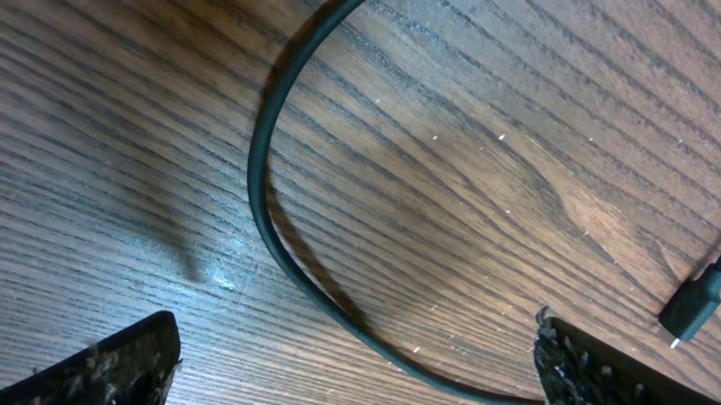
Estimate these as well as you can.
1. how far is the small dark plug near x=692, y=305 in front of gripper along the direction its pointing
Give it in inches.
1.8 inches from the fingertips.
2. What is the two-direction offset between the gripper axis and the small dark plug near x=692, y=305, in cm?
Shift 13.6 centimetres to the right and 3.1 centimetres down.
